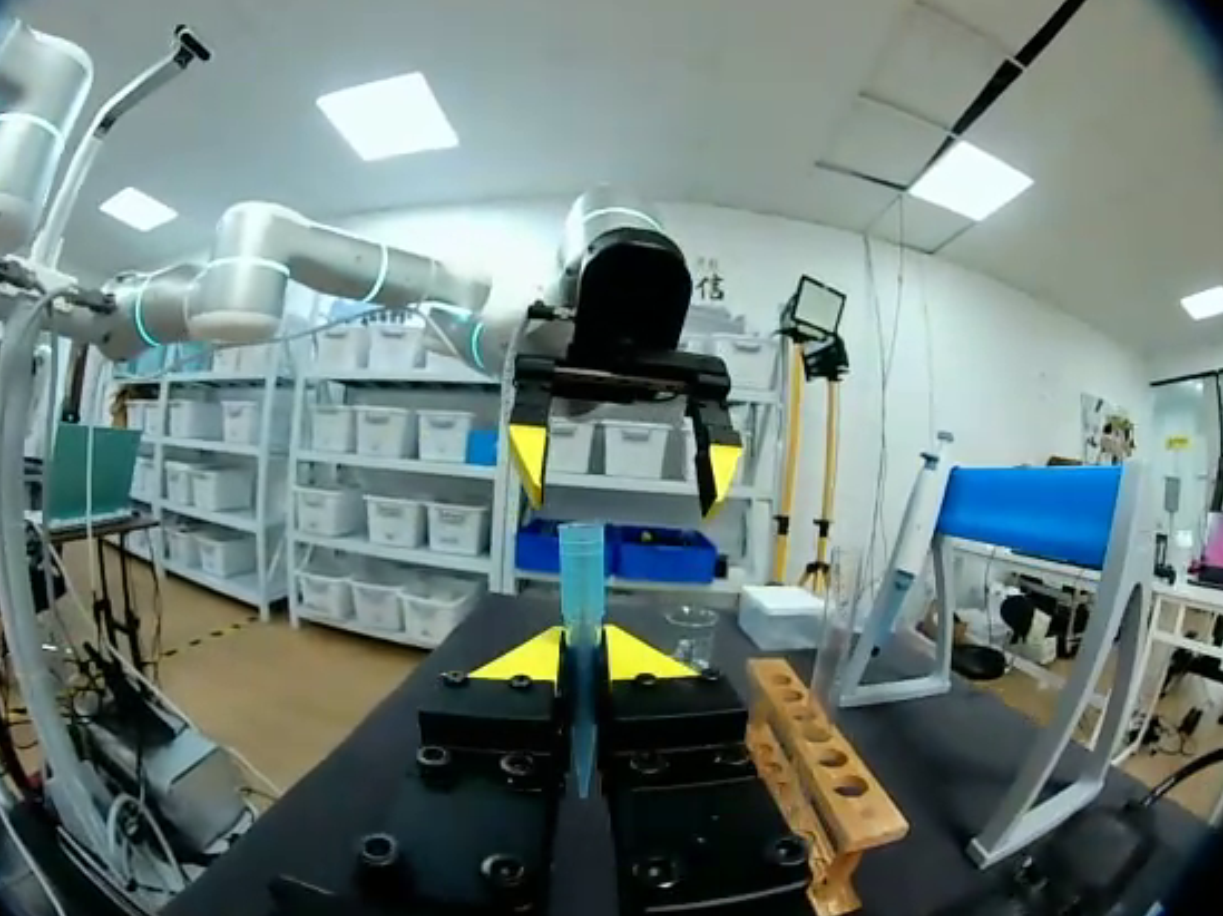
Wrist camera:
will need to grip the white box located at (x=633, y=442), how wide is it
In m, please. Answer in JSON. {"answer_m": 0.25}
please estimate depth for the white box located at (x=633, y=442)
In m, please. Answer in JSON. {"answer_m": 1.98}
